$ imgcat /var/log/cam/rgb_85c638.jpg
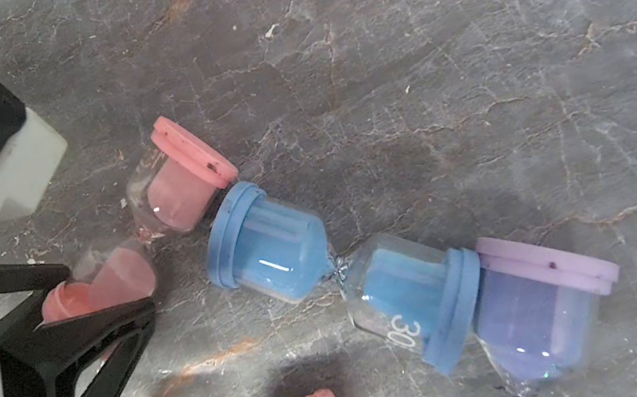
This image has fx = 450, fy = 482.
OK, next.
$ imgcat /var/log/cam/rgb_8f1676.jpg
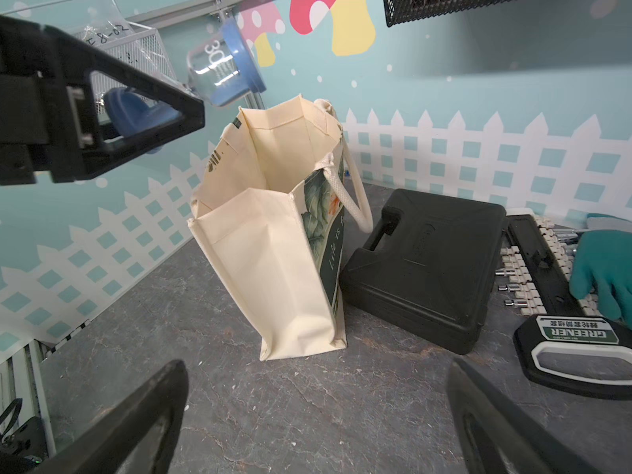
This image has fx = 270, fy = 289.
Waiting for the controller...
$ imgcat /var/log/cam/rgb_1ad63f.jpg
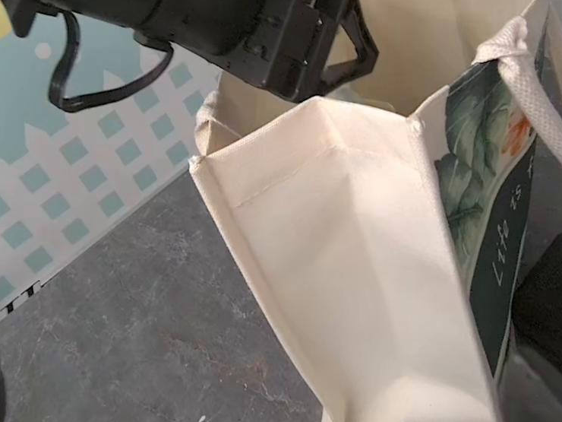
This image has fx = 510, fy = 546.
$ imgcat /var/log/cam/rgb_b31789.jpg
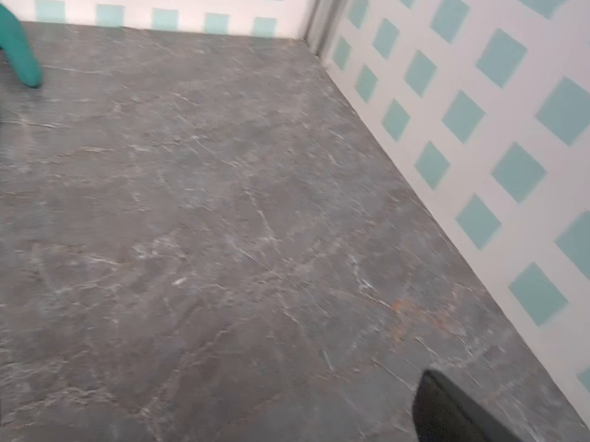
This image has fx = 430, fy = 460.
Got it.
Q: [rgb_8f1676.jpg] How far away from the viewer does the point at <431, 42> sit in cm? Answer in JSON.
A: {"answer_cm": 44.7}
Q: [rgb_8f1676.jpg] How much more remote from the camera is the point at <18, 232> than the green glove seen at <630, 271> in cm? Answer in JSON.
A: {"answer_cm": 16.7}
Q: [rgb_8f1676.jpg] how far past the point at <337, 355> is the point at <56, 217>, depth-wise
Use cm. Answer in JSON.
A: {"answer_cm": 15.7}
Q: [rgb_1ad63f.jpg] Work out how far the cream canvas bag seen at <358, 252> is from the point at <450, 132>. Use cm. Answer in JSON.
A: {"answer_cm": 8.5}
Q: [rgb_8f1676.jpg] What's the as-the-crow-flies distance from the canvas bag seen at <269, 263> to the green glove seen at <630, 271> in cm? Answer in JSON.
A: {"answer_cm": 46.8}
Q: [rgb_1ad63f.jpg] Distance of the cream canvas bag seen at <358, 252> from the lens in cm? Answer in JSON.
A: {"answer_cm": 28.5}
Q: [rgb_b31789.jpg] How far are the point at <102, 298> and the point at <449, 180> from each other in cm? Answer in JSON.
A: {"answer_cm": 29.5}
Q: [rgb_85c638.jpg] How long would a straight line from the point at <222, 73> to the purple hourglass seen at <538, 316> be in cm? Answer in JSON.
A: {"answer_cm": 16.9}
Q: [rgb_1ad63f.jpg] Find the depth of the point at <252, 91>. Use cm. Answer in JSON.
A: {"answer_cm": 30.2}
